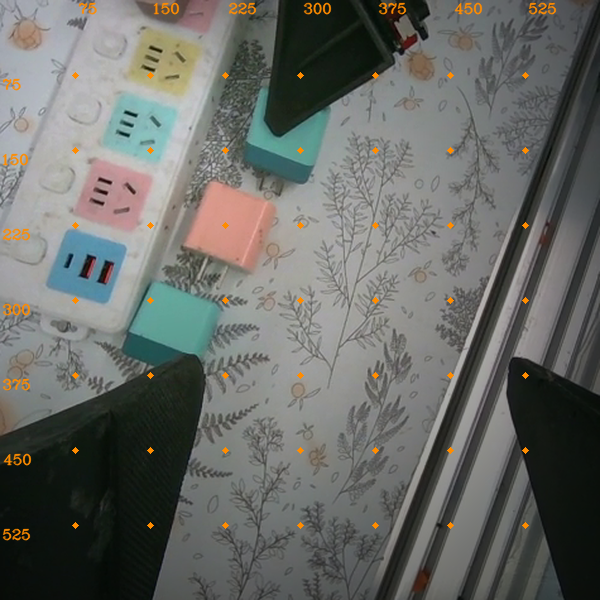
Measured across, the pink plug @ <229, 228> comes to 1.7 inches.
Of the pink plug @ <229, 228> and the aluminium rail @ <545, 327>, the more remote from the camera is the aluminium rail.
